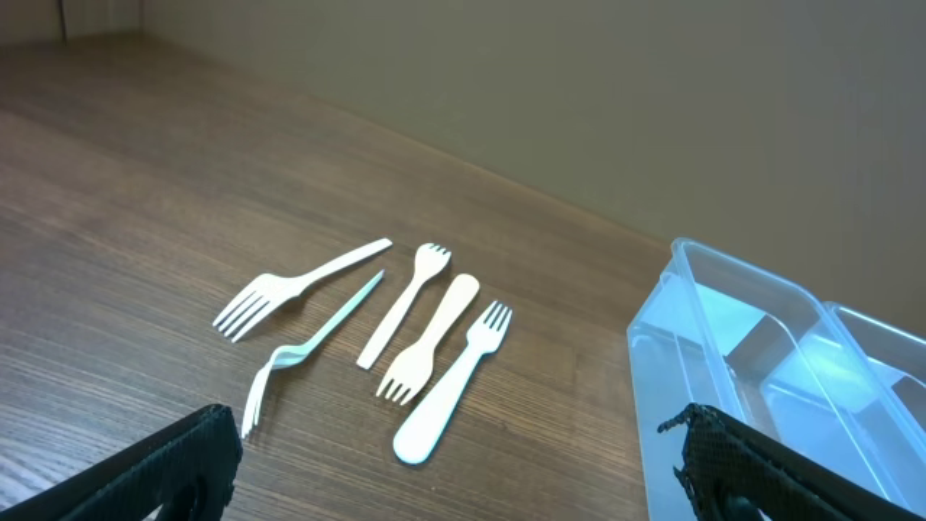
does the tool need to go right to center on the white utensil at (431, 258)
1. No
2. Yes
1.
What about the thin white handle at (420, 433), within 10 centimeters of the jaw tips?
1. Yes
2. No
2.
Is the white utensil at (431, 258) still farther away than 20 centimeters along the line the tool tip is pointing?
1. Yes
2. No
1.
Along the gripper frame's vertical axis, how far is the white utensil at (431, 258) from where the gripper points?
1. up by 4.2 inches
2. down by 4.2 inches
2.
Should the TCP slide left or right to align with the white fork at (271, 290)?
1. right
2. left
2.
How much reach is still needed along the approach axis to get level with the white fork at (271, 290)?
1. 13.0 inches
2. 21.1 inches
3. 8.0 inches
3.
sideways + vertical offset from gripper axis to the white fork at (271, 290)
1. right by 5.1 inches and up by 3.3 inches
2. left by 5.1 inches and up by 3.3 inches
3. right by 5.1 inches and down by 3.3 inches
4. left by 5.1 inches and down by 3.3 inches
4.
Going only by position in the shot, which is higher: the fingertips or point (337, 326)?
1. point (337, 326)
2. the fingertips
1.
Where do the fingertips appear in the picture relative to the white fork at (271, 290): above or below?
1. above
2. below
2.
